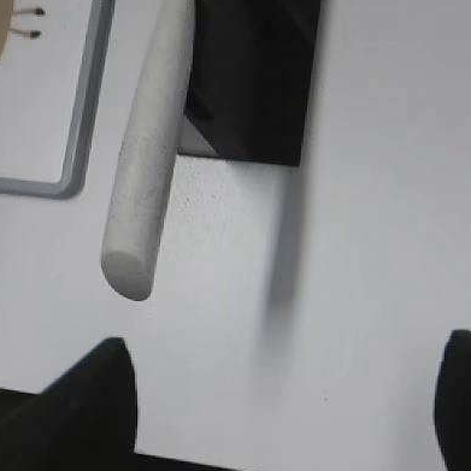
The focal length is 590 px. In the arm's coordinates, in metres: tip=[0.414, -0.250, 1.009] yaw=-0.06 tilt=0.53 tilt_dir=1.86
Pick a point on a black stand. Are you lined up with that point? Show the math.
Black stand: pixel (254, 77)
Where the gripper would land: (357, 326)
Gap right in the image ≈ -0.054 m
Gap up in the image ≈ 0.143 m
Image right, in the arm's axes = (cos(yaw), sin(yaw)) = (cos(-0.06), sin(-0.06)) = (0.998, -0.060)
Image up, in the arm's axes = (-sin(yaw), cos(yaw)) = (0.060, 0.998)
Move = gap right × image right + gap up × image up = -0.054 × (0.998, -0.060) + 0.143 × (0.060, 0.998) = (-0.045, 0.146) m
Target = tip + move = (0.414, -0.250) + (-0.045, 0.146) = (0.369, -0.104) m
Length of the move = √((-0.045)² + 0.146²) = 0.153 m
Lined up (within 0.02 m)? 0.153 ≥ 0.02, so no
